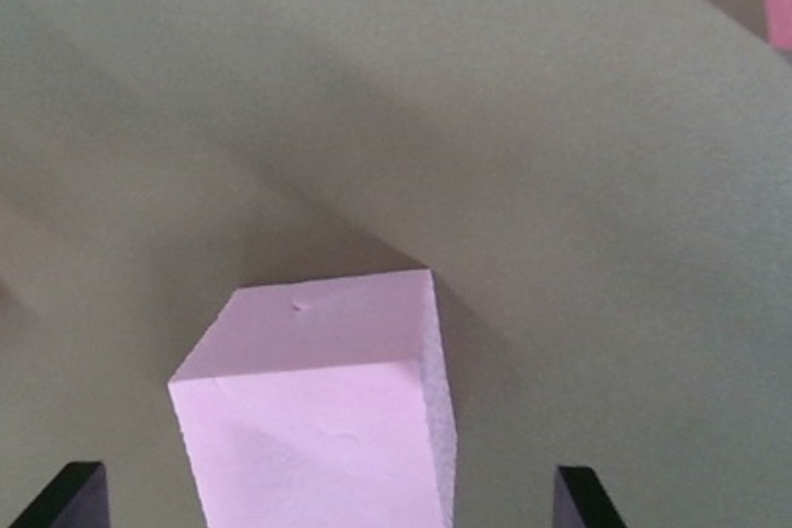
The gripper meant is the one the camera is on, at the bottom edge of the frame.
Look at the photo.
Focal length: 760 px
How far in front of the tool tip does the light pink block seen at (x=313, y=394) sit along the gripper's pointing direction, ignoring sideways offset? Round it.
2 cm
